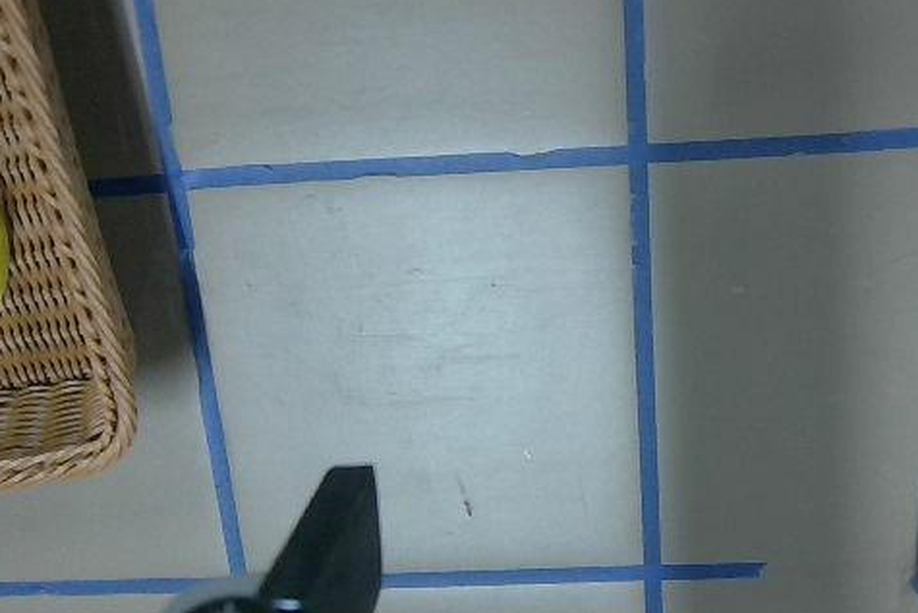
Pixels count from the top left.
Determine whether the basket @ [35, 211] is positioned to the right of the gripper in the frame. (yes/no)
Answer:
no
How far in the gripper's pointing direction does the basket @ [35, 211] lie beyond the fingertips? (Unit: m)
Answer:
Along where the gripper points, the separation between its tips and the basket @ [35, 211] is 0.293 metres.
